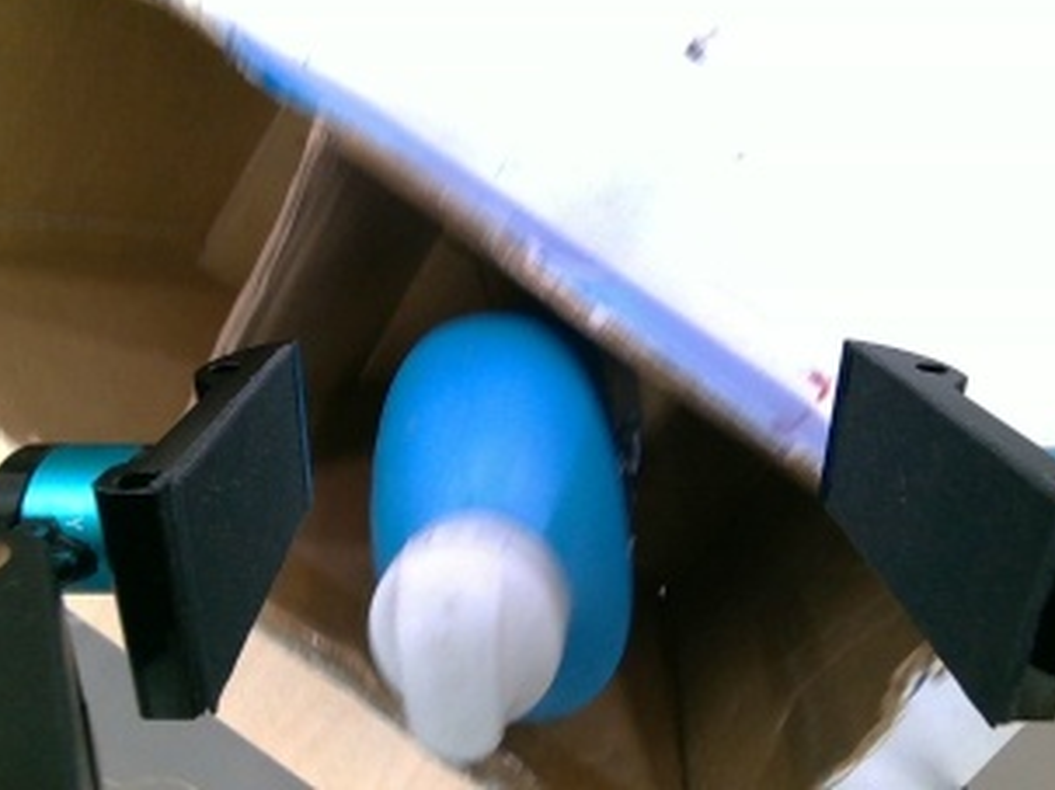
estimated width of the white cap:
33 mm
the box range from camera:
248 mm
